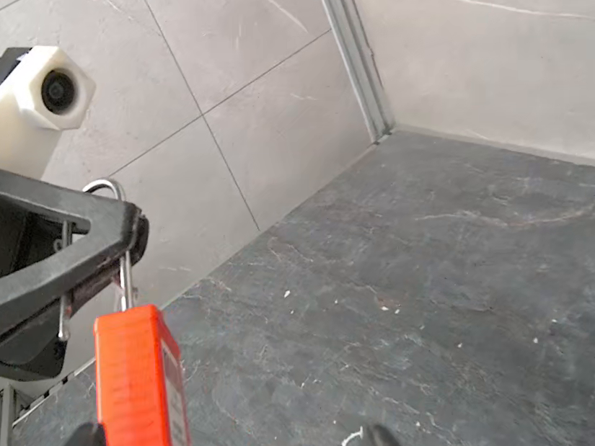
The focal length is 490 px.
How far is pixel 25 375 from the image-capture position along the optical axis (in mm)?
199

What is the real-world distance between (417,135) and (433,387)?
43.2cm

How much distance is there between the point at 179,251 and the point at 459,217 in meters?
0.420

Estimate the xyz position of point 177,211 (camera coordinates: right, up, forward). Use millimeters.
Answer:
(-196, 19, 750)

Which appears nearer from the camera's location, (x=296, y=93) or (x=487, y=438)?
(x=487, y=438)

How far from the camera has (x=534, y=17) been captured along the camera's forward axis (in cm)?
55.8

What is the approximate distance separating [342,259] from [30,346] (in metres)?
0.455

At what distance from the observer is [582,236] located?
1.651ft

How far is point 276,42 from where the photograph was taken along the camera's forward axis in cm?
76.5

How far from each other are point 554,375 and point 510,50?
368 millimetres

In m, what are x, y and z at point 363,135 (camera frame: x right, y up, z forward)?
(0.112, 0.154, 0.900)

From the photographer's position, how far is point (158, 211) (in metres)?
0.734

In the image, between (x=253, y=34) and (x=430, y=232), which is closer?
(x=430, y=232)

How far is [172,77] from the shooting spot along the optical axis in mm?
691

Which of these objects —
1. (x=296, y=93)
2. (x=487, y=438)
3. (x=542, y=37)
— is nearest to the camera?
(x=487, y=438)

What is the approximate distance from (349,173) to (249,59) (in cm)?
23.3

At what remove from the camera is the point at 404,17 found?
71.4 centimetres

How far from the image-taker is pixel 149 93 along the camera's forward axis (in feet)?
2.230

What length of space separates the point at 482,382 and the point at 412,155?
0.377 metres

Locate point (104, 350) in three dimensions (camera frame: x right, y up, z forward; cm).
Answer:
(-5.4, -3.2, 13.1)

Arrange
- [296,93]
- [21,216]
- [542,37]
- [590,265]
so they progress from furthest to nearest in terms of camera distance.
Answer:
[296,93] → [542,37] → [590,265] → [21,216]

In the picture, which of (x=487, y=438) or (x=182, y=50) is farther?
(x=182, y=50)

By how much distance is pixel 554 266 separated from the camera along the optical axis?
48.8 cm
